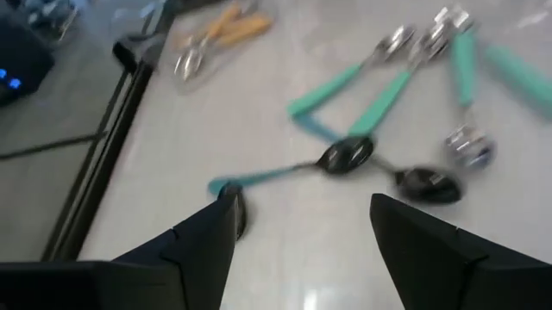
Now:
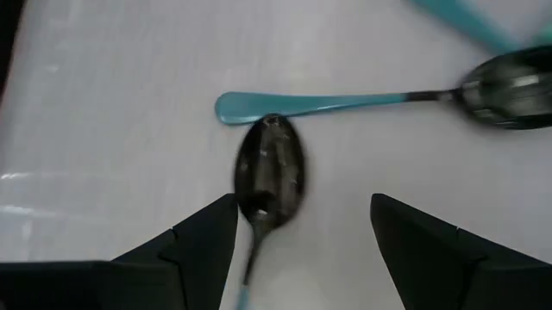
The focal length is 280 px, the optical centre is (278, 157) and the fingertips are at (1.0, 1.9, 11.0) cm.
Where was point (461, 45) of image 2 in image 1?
[320, 140]
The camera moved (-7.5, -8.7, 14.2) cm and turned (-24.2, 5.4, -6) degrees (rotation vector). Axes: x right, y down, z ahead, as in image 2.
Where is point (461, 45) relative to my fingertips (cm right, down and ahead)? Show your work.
Same point in image 1: (320, 140)
Lens distortion: small
Without the rotation = (320, 140) rotated by (24.2, -5.4, 6) degrees = (305, 15)
Disparity in x = 305 − 461 = -156 px
Pixels from centre = 305 − 278 = 27 px
Depth = (focal length × move right − pixels from centre × move ahead) / disparity = (280 × (-7.5) − 27 × 14.2) / (-156) = (-2100 − 383.4) / (-156) = -2483.4 / (-156) = 15.9 cm
Right of the camera ≈ 10.5 cm
Down from the camera ≈ -6.5 cm
From the fingertips = (right, down, depth) − fingertips = (10.5, -6.5, 15.9) − (1.0, 1.9, 11.0) = (9.5, -8.4, 4.9) cm
Would closing now pinch that exact spot? no
